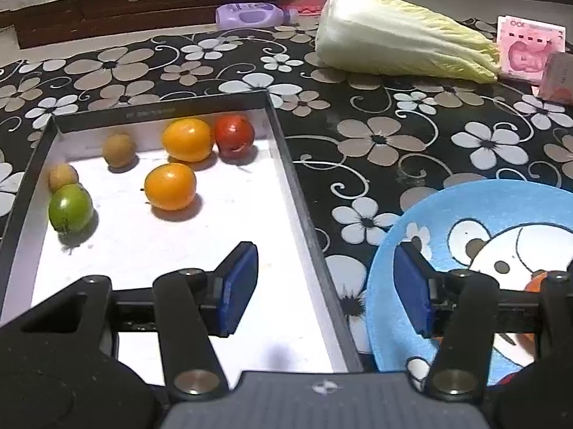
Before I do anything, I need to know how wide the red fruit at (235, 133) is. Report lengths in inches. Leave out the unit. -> 1.1
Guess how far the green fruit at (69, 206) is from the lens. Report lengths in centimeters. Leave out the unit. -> 23.7
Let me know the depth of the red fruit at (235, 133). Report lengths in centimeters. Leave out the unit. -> 30.9
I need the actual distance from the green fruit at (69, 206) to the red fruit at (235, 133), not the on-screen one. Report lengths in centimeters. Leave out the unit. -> 12.8
